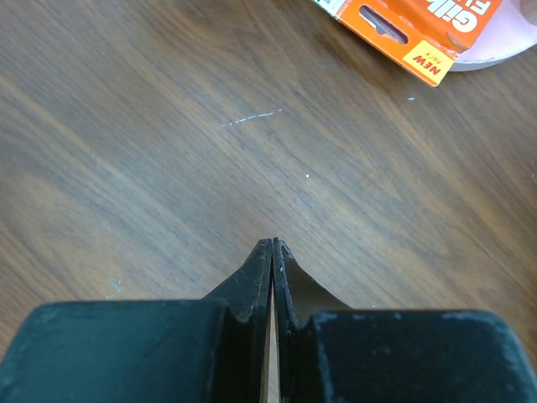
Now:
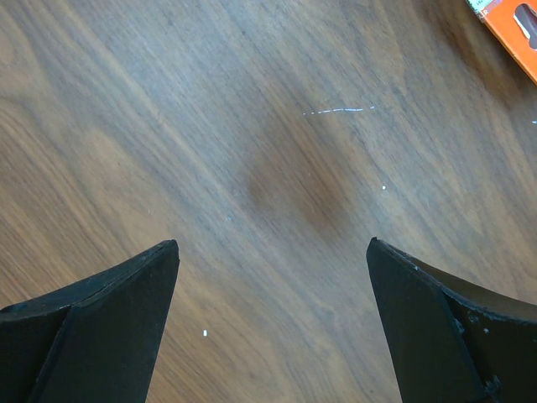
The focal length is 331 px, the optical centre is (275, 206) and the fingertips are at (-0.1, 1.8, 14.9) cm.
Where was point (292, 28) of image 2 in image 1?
[199, 58]
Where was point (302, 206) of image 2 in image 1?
[240, 207]
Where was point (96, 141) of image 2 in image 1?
[30, 187]
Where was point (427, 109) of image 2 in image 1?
[325, 103]
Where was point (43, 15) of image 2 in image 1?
out of view
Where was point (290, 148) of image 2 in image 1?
[217, 157]
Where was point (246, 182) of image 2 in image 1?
[183, 197]
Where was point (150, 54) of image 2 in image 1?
[76, 98]
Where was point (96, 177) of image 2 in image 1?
[33, 222]
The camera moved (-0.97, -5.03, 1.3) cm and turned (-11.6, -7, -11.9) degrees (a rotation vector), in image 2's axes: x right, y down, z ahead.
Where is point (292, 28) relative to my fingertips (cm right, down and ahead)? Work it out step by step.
Same point in image 1: (199, 58)
Lens distortion: small
With the camera's turn undone = (199, 58) rotated by (11.6, 7, 11.9) degrees = (276, -38)
Shift in y = -38 - 28 = -66 px
Pixels from centre = -38 - 206 = -244 px
Depth = (focal length × move down - pixels from centre × move ahead) / shift = (331 × (-5.03) - (-244) × 1.3) / (-66) = (-1664.93 - (-317.2)) / (-66) = -1347.73 / (-66) = 20.4 cm
Right of the camera ≈ 1.1 cm
Down from the camera ≈ -11.2 cm
From the fingertips = (right, down, depth) - fingertips = (1.1, -11.2, 20.4) - (-0.1, 1.8, 14.9) = (1.2, -13.0, 5.5) cm
Would closing now pinch that exact spot? no
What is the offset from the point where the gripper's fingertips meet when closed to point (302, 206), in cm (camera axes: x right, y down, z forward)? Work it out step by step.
Same point in image 1: (240, 207)
Lens distortion: small
With the camera's turn undone = (240, 207) rotated by (11.6, 7, 11.9) degrees = (288, 136)
Shift in y = 136 - 206 = -70 px
Pixels from centre = 136 - 206 = -70 px
Depth = (focal length × move down - pixels from centre × move ahead) / shift = (331 × (-5.03) - (-70) × 1.3) / (-70) = (-1664.93 - (-91)) / (-70) = -1573.93 / (-70) = 22.5 cm
Right of the camera = (x - centre x) × depth / focal length = (302 - 275) × 22.5 / 331 = 1.8 cm
Down from the camera = (y - centre y) × depth / focal length = (206 - 206) × 22.5 / 331 = 0.0 cm
From the fingertips = (right, down, depth) - fingertips = (1.8, 0.0, 22.5) - (-0.1, 1.8, 14.9) = (1.9, -1.8, 7.6) cm
Would closing now pinch that exact spot? no
